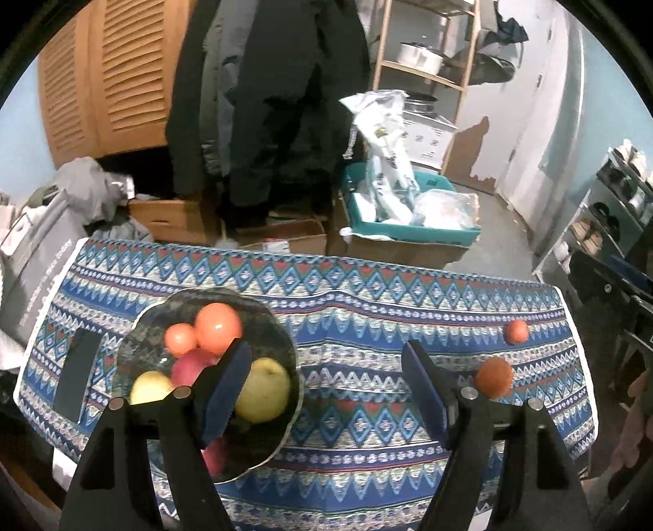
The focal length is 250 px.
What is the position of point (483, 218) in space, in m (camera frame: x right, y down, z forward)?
(1.019, -0.365, 1.344)

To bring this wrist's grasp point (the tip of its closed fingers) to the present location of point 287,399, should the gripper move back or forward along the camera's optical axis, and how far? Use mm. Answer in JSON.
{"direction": "forward", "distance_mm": 100}

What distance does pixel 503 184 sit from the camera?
1.507 meters

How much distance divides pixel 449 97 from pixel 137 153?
4.205ft

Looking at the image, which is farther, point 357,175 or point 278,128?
point 357,175

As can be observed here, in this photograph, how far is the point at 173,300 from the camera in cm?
30.4

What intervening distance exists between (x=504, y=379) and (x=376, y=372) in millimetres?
189

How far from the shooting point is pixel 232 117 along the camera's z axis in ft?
1.420

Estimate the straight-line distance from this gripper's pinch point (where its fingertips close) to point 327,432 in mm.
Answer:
162

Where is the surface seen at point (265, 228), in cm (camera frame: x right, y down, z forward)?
(-18.9, -15.1, 77.8)

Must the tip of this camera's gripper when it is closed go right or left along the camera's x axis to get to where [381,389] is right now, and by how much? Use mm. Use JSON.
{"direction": "right", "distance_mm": 71}

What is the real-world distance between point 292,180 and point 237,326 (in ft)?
1.556

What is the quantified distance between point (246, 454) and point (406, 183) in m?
0.608

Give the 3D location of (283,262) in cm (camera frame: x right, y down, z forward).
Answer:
(-6.5, -2.0, 38.9)

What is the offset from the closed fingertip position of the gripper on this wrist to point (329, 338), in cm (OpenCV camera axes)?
(0.6, 4.2, 17.0)

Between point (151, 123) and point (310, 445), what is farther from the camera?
point (151, 123)

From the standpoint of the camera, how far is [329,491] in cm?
18.6

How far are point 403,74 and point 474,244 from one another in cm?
89.9

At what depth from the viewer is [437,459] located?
0.228m

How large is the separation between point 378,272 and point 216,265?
25.8 centimetres

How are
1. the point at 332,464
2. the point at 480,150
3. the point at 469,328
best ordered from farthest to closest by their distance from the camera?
the point at 480,150
the point at 469,328
the point at 332,464

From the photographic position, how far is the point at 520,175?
1.325 metres

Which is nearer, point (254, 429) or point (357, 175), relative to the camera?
point (254, 429)

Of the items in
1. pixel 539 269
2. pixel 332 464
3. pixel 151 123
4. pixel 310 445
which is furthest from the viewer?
pixel 539 269

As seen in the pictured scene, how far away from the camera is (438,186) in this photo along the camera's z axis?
728mm

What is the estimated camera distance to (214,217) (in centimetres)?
82.7

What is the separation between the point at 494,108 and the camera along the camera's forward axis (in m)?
1.097
